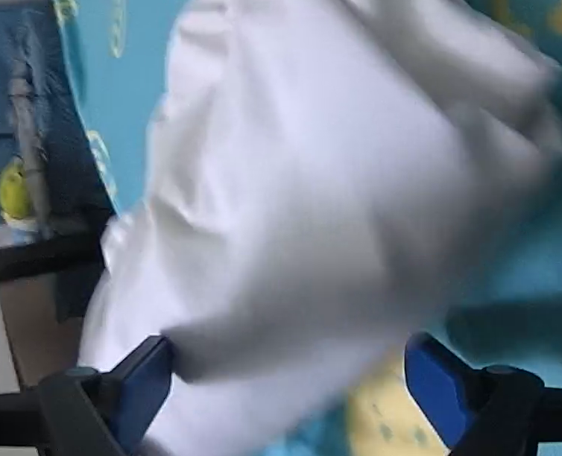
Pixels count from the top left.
**How far is point (32, 423) from where the picture was taken?
A. 4.8 cm B. 8.3 cm**
B.

**How far is point (529, 73) from where the picture was taken?
A. 10.1 cm B. 5.1 cm**
A.

**How far is point (328, 210) from where the picture was taken?
A. 6.3 cm B. 11.2 cm C. 19.7 cm D. 34.6 cm**
B.

**How far is point (55, 125) from where the picture was taken?
A. 104.2 cm B. 204.1 cm C. 400.0 cm**
A.

**How far is point (62, 355) from where the picture was taken?
A. 344.0 cm B. 71.2 cm C. 156.5 cm D. 32.4 cm**
C.

